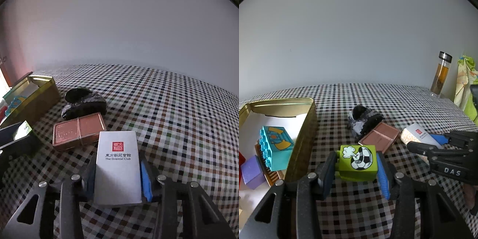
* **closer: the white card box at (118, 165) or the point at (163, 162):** the white card box at (118, 165)
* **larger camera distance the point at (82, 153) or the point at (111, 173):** the point at (82, 153)
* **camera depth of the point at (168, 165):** 0.113 m
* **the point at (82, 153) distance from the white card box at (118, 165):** 0.059 m
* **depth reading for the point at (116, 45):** 0.299 m
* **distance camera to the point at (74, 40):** 0.319 m
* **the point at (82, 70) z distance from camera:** 0.322 m
